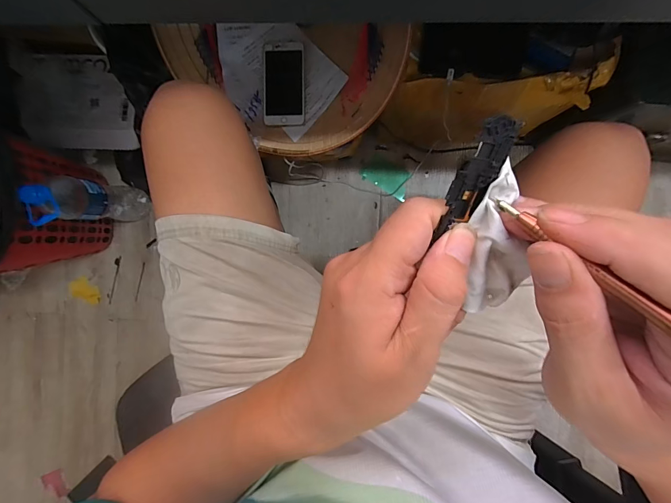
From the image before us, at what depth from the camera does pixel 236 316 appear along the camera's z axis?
36.8 cm

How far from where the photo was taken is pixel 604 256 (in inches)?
4.74

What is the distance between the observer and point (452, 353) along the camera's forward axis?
0.367 m

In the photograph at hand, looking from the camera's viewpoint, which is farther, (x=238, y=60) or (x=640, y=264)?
(x=238, y=60)

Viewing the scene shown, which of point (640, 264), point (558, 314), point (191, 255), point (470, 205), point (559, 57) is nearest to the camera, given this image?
point (640, 264)

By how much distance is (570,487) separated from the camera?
0.374m

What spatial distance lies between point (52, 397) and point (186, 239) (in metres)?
0.920

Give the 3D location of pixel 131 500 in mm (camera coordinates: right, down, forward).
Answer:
(-147, 180, 247)

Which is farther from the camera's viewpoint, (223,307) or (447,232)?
(223,307)

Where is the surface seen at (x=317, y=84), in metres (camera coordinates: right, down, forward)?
(-0.033, -0.308, 0.629)

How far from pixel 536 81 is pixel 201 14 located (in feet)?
2.264

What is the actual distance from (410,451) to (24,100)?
1.048m

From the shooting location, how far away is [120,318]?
2.983 feet

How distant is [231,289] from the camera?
1.199 ft

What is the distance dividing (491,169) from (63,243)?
0.869 metres

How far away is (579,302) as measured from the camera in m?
0.130

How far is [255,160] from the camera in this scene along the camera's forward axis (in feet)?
1.399

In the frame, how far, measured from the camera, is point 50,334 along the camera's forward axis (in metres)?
0.913

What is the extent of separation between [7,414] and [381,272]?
4.122 ft

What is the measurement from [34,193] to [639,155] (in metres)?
0.868

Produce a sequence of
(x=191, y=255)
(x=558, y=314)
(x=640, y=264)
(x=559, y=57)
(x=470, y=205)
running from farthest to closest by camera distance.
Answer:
(x=559, y=57) → (x=191, y=255) → (x=470, y=205) → (x=558, y=314) → (x=640, y=264)

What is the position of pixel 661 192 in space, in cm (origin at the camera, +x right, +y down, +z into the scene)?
(80.3, -14.6, 84.3)

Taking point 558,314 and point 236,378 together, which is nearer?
point 558,314
